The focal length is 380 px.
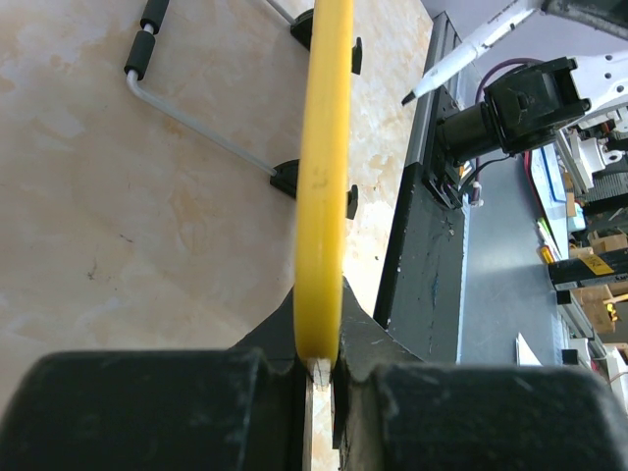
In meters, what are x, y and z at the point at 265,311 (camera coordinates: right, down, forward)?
(-0.033, 0.046, 0.235)

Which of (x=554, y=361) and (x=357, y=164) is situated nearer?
(x=357, y=164)

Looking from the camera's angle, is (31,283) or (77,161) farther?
(77,161)

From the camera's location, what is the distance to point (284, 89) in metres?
0.30

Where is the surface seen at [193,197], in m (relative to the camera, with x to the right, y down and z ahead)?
(-0.071, -0.022, 0.218)

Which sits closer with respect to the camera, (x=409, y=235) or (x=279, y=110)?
(x=279, y=110)

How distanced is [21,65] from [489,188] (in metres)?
0.59

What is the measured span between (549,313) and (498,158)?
297 millimetres

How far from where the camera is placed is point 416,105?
1.630ft

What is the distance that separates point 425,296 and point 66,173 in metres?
0.32

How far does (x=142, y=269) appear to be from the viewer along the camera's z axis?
0.617 ft

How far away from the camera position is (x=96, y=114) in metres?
0.19

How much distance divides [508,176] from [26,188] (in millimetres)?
727

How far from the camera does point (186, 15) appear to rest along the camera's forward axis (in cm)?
24.5

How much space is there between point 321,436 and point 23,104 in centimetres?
23.5

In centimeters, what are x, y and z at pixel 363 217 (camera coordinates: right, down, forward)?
(3.9, -1.7, 33.9)

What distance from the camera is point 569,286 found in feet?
2.35

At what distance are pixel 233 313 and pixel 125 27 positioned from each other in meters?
0.17

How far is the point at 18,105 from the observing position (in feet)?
0.54

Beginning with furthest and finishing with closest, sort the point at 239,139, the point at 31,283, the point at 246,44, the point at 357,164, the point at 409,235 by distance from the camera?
the point at 409,235, the point at 357,164, the point at 246,44, the point at 239,139, the point at 31,283

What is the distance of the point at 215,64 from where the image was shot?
0.25 meters

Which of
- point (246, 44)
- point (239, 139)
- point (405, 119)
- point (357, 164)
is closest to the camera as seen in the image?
point (239, 139)

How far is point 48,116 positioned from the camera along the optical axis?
17.3 centimetres
